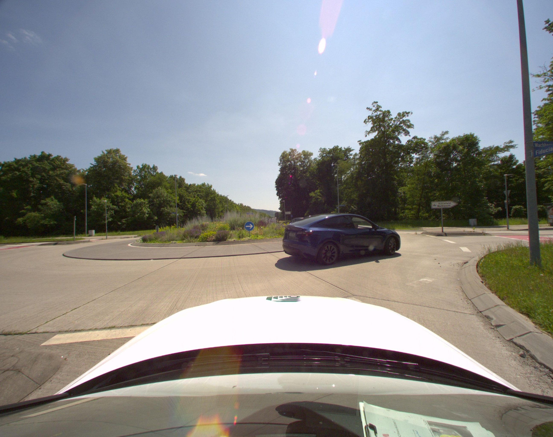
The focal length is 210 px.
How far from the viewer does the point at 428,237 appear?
45.3ft

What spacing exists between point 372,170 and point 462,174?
11565mm

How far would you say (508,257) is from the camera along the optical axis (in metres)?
6.08

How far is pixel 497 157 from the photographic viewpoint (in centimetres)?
3933

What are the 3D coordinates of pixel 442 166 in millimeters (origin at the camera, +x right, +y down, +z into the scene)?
(22744, -6980, 29088)

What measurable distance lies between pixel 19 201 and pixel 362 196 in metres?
63.3

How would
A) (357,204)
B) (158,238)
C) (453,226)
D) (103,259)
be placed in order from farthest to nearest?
(357,204)
(453,226)
(158,238)
(103,259)

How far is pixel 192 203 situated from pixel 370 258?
58.5 meters

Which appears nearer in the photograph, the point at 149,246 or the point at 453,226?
the point at 149,246

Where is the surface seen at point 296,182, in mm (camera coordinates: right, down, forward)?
(4708, -10086, 60828)

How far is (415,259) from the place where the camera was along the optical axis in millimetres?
6776

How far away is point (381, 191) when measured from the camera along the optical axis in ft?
107

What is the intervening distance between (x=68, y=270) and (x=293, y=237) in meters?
7.39

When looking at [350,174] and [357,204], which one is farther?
[350,174]

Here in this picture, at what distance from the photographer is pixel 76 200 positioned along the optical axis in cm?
4071

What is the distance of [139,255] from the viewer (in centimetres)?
884

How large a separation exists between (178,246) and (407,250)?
11.1 metres

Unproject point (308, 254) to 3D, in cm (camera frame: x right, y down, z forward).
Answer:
(85, 110, 625)

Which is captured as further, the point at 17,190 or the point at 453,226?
the point at 17,190

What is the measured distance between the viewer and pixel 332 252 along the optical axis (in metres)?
6.57

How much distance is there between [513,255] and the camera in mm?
5734

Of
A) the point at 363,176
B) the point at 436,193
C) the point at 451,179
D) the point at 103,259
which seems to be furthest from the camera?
the point at 363,176

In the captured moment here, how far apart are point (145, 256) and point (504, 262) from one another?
11666mm
